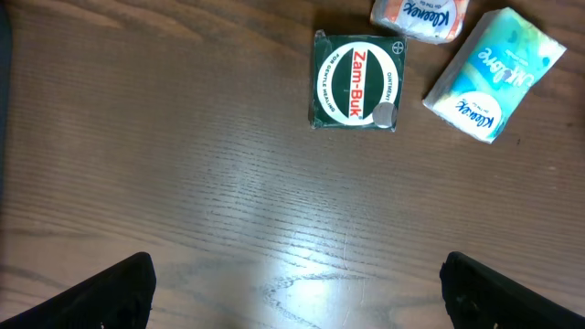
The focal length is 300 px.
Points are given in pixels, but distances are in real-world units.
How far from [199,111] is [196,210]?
0.086 m

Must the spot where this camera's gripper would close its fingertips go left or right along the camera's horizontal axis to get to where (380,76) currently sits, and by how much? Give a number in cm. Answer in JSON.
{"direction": "right", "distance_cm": 5.9}

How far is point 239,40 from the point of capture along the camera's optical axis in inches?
8.61

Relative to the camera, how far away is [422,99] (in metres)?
0.226

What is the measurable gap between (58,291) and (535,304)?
0.373 metres

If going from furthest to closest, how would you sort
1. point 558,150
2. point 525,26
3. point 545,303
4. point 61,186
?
point 61,186 > point 558,150 > point 525,26 > point 545,303

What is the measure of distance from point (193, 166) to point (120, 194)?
7.2cm

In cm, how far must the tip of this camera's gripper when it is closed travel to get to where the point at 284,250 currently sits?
17.7

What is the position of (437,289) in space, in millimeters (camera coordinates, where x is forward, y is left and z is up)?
(273, -132, -115)

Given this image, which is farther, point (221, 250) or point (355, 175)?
point (221, 250)

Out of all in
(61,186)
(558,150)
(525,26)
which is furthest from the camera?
(61,186)

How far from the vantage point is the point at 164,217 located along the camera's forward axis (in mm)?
261

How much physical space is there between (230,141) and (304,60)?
0.085 meters

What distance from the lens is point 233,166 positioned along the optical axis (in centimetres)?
24.6

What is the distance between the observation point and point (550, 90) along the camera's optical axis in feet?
0.726

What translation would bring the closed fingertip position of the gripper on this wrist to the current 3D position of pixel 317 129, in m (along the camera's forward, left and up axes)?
(0.140, -0.019, 0.062)

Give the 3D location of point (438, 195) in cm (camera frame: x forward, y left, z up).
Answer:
(24.7, -12.0, -2.5)

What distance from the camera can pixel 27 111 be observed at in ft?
0.784

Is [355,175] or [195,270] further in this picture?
[195,270]

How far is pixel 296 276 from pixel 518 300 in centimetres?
22.8

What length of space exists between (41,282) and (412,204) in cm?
35.7

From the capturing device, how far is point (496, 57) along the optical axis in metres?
0.186

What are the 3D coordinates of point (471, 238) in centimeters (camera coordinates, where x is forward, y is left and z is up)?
(25.8, -15.4, -6.4)

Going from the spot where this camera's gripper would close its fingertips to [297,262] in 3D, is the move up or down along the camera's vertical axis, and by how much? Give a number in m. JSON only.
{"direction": "down", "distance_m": 0.055}

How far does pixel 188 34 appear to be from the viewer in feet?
0.717

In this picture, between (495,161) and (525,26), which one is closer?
(525,26)

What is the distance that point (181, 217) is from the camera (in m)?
0.260
